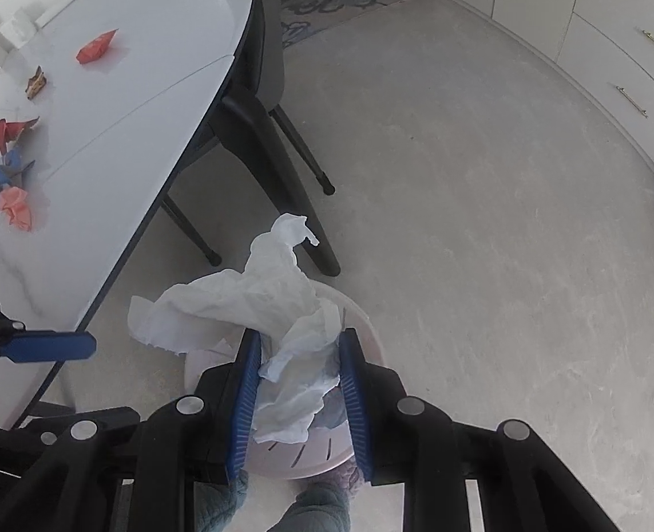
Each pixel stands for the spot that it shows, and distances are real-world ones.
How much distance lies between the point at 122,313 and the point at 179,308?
3.574ft

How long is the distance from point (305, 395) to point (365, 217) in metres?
0.933

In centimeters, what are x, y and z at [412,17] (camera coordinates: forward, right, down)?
(135.6, 43.8, -117.8)

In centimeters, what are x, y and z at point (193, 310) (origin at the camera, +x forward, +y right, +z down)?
(12.0, -4.8, 1.6)

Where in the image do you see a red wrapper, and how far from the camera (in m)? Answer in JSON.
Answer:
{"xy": [12, 130], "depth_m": 0.276}

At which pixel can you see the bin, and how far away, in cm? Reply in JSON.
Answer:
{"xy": [327, 453], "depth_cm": 40.6}

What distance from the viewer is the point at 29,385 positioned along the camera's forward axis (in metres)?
0.198

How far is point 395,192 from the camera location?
103.7 centimetres

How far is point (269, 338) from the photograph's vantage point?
11.6cm

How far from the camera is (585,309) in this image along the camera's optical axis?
2.749ft

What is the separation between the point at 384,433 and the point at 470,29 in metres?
1.795

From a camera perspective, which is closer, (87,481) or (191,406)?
(87,481)

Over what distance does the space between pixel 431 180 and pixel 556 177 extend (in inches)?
18.25

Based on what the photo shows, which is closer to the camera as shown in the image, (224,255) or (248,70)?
(248,70)

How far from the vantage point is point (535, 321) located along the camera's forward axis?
2.802ft

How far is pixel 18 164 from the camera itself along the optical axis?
0.264 metres

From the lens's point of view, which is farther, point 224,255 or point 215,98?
point 224,255

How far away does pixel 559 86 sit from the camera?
1119 millimetres

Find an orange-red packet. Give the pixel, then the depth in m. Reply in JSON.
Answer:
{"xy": [98, 47], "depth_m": 0.322}

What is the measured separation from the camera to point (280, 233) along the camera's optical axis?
0.151 m

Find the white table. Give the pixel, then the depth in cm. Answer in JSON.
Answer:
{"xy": [138, 64], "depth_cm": 31.4}
